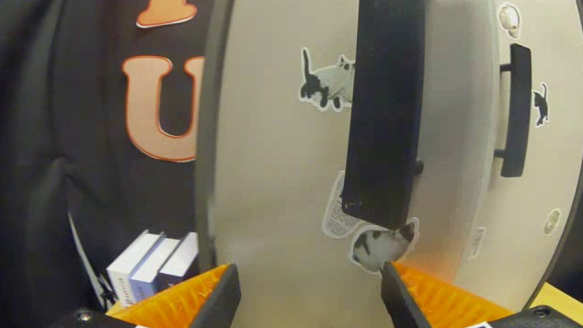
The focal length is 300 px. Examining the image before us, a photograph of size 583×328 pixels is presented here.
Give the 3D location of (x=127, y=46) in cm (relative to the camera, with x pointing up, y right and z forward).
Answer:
(35.1, -46.7, 66.4)

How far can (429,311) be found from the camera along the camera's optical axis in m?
0.095

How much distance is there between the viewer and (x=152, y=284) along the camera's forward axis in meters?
0.318

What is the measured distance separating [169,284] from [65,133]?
650mm

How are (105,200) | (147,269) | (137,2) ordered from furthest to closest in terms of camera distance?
(105,200) → (137,2) → (147,269)

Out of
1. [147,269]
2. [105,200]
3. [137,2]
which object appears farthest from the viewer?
[105,200]

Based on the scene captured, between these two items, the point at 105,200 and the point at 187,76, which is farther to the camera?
the point at 105,200

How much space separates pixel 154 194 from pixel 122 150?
16.8cm

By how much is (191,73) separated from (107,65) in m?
0.282

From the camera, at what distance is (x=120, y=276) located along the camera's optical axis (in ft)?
1.044

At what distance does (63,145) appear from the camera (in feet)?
2.172

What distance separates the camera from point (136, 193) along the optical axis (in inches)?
30.39

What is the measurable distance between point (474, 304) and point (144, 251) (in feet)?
1.434

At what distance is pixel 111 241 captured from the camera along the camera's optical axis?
803 mm

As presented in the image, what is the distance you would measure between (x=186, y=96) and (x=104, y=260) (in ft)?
2.240

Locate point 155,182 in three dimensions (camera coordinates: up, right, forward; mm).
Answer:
(-67, -379, 761)

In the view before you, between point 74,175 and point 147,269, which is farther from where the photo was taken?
point 74,175

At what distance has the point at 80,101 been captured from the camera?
671 millimetres

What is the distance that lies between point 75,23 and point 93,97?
27.5cm

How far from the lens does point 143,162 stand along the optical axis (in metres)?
0.746

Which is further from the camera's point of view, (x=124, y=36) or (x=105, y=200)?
(x=105, y=200)

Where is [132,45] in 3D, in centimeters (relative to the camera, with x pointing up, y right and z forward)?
(35.2, -44.8, 66.4)

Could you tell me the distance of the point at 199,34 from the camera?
2.161 ft
